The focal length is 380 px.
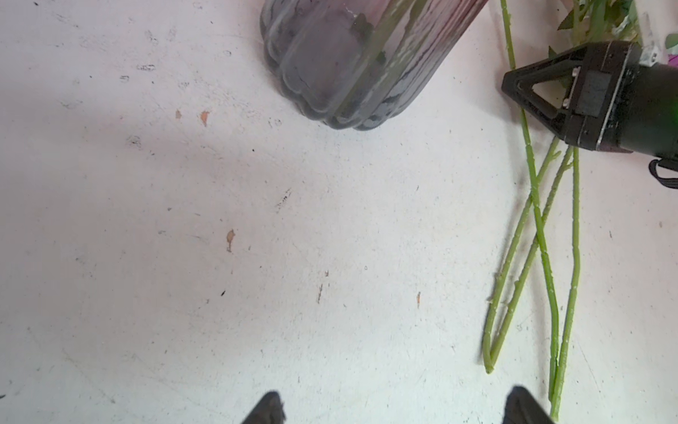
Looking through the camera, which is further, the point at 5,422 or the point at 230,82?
the point at 230,82

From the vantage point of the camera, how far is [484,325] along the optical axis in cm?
26.7

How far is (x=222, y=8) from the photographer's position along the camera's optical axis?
23.4 cm

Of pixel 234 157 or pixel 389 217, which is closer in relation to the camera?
pixel 234 157

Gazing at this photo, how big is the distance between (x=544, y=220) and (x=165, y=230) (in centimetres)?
27.4

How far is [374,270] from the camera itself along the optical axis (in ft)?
0.788

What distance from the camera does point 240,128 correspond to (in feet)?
0.736

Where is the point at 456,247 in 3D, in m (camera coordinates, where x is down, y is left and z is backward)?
(0.024, -0.087, -0.270)

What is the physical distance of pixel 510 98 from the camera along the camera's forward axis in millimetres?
308

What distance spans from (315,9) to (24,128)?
5.40 inches

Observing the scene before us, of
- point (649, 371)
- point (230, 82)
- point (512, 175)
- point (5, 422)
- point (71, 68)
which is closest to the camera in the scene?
point (5, 422)

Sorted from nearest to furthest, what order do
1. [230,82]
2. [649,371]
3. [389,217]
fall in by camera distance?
[230,82]
[389,217]
[649,371]

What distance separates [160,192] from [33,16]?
0.093 meters

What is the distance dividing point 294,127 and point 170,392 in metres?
0.143

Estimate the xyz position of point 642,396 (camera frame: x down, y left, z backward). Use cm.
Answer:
(16.0, -28.2, -32.3)

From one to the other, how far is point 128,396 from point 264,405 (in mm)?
122

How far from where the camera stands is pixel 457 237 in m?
0.272

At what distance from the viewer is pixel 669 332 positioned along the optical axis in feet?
1.187

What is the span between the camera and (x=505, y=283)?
28.4cm

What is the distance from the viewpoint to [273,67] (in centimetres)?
22.7

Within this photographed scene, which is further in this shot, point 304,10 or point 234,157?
point 234,157

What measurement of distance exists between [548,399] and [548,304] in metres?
0.067

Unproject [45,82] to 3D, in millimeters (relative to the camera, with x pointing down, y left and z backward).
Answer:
(-56, 132, -193)
